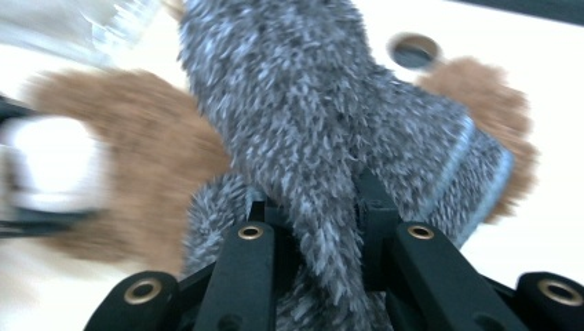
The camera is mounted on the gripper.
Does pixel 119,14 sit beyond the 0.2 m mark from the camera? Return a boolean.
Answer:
true
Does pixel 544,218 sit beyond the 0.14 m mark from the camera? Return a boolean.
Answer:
true
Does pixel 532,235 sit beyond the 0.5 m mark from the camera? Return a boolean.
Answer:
false
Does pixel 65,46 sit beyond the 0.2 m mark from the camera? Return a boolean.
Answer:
true
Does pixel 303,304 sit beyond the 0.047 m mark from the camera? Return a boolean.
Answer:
true
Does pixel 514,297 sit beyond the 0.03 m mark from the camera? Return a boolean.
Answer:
true
